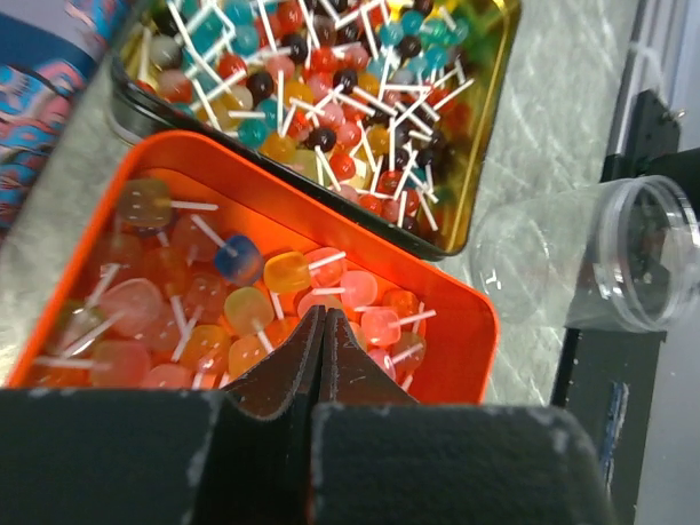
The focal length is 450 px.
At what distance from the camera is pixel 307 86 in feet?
0.75

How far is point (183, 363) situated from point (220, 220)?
0.07 meters

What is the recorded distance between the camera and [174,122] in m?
0.17

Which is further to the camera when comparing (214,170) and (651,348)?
(651,348)

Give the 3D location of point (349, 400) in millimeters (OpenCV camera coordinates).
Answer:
(0, 23, 76)

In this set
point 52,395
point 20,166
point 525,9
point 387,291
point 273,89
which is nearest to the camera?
point 52,395

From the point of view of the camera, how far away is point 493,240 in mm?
313

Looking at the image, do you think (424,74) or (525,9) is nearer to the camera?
(424,74)

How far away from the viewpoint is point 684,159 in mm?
367

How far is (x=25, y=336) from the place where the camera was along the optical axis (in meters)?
0.17

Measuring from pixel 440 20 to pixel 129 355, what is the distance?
25.9 cm

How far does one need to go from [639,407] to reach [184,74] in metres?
0.43

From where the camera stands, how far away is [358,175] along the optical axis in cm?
24.4

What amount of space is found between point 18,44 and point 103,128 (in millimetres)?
40

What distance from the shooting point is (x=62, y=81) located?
0.17m

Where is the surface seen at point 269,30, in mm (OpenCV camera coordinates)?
(-39, -113, 216)

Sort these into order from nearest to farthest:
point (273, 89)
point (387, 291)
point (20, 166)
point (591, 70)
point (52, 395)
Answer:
point (52, 395) < point (20, 166) < point (273, 89) < point (387, 291) < point (591, 70)

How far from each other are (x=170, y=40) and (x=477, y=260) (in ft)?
0.72

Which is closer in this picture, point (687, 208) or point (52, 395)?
point (52, 395)

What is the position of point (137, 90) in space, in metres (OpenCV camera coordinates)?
(-0.077, -0.062, 0.160)

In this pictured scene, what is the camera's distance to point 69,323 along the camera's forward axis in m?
0.17

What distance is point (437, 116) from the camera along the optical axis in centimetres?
27.2

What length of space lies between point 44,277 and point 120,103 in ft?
0.25
